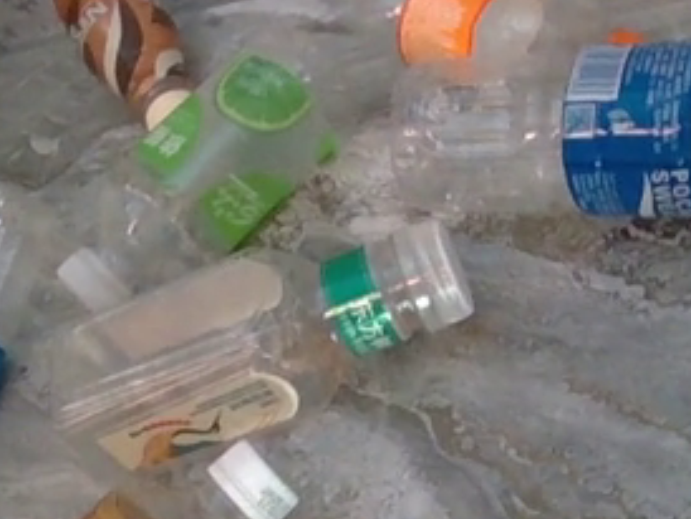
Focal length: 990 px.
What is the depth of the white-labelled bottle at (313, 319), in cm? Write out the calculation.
Actual span ≈ 16.5 cm
Opposite edges: (54, 417), (460, 265)
Span in pixels = √((460 - 54)² + (417 - 265)²) = 434 px
Distance from the camera = focal length × actual span / span in pixels = 990 × 16.5 / 434 = 37.6 cm
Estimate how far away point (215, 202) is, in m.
0.442
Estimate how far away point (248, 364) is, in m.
0.359
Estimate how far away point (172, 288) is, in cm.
39.1
